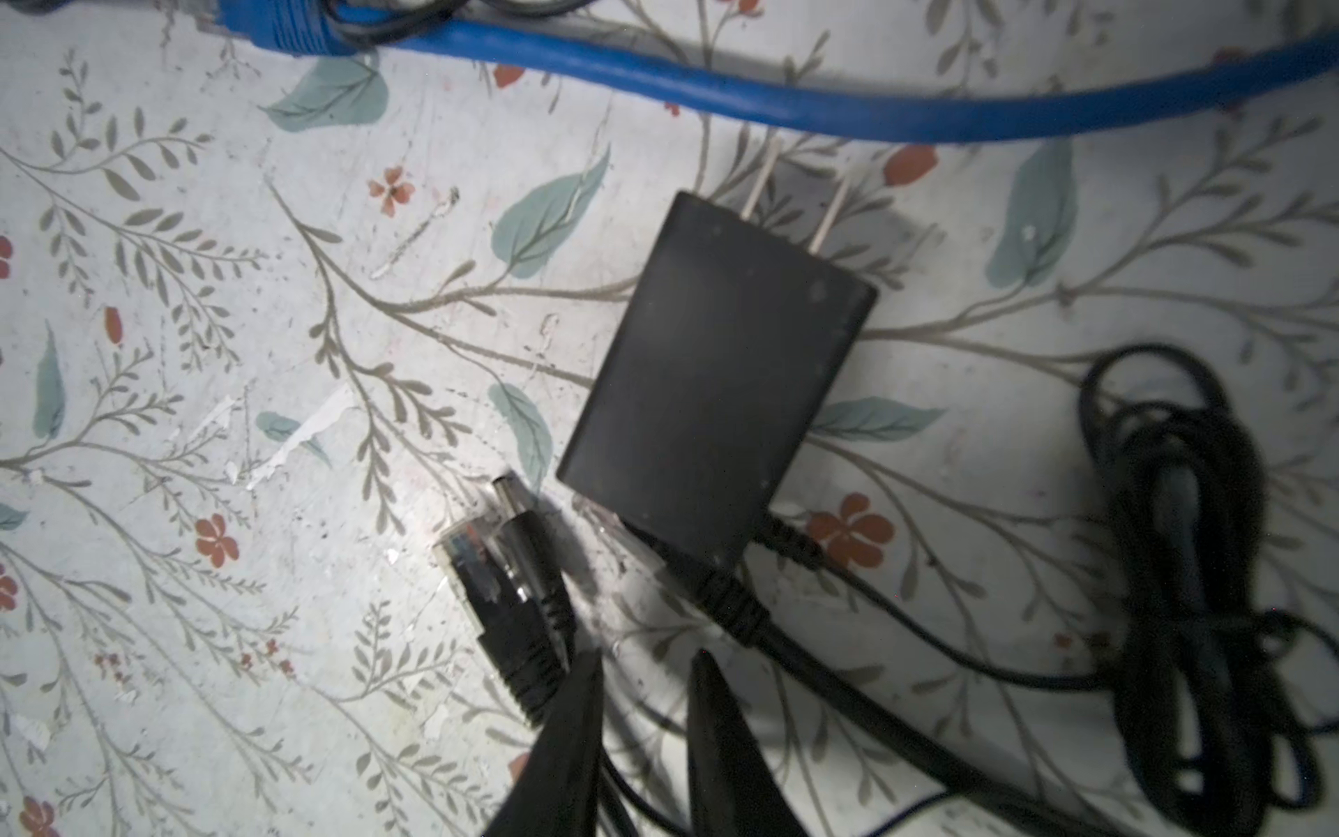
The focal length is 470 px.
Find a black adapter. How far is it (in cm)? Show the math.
Location: (746, 318)
Edges: (615, 336), (806, 430)
Size in pixels = √((806 - 615)² + (430 - 336)²) = 213 px
Actual size ≈ 3.4 cm
Distance = focal length · actual size / size in pixels = 470 · 3.4 / 213 = 7.5 cm
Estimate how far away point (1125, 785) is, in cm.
9.1
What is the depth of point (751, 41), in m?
0.093
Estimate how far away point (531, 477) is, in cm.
10.9
